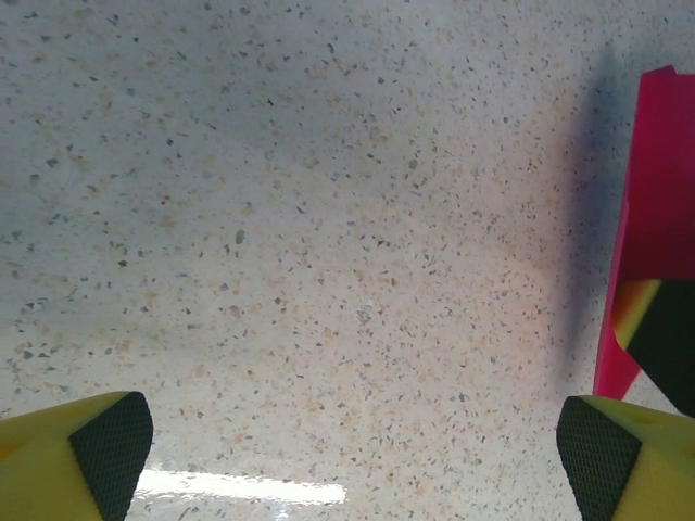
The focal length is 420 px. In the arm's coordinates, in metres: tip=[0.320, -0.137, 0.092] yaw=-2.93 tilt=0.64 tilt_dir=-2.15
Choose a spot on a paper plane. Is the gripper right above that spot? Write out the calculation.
Paper plane: at (657, 195)
Spot straight below the gripper: (256, 339)
Offset right in the picture ~ 0.190 m
Offset up in the picture ~ 0.061 m
Picture right, in the arm's axes = (cos(yaw), sin(yaw)) = (cos(-2.93), sin(-2.93)) = (-0.978, -0.210)
Picture up, in the arm's axes = (-sin(yaw), cos(yaw)) = (0.210, -0.978)
Move = offset right * picture right + offset up * picture up = 0.190 * (-0.978, -0.210) + 0.061 * (0.210, -0.978) = (-0.173, -0.100) m
New position = tip + move = (0.320, -0.137) + (-0.173, -0.100) = (0.147, -0.237) m
Length of the move = sqrt((-0.173)**2 + (-0.100)**2) = 0.200 m
Lined up (within 0.02 m)? 0.200 >= 0.02, so no
